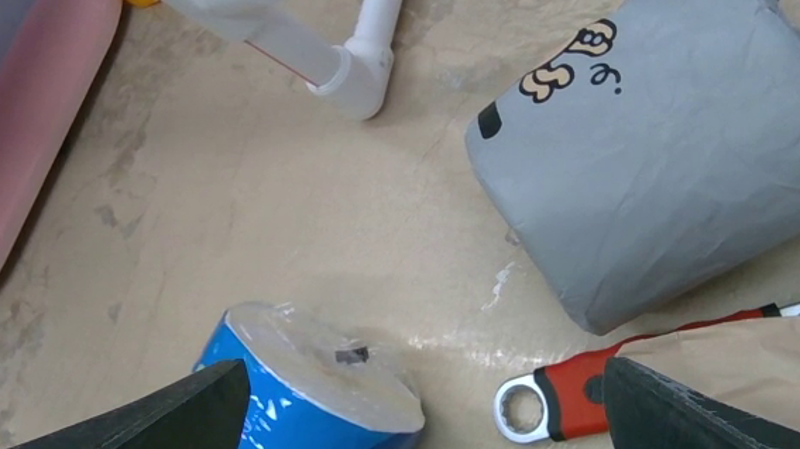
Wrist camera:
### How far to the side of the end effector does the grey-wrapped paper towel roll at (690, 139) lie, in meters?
right by 0.090 m

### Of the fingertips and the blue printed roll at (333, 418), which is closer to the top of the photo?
the fingertips

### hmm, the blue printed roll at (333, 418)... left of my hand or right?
left

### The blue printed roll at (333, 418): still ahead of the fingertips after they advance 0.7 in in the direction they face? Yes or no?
yes

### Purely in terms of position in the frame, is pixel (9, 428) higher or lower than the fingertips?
lower

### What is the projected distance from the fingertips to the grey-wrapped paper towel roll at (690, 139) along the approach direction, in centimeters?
about 8.1 cm

